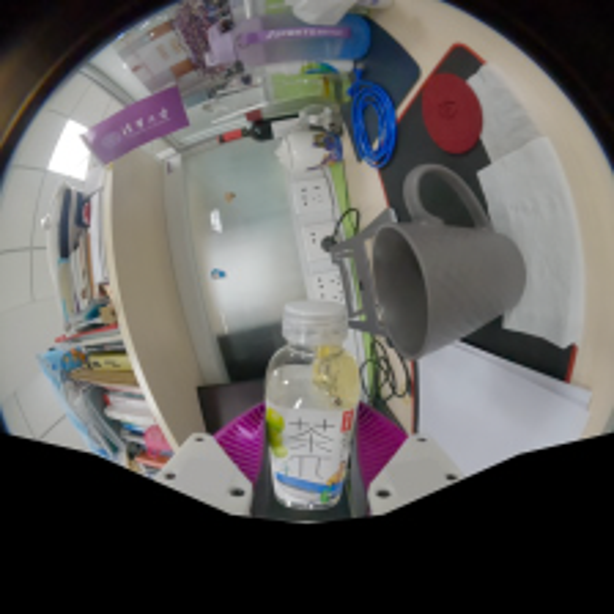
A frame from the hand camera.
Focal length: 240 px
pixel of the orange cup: Orange cup not visible
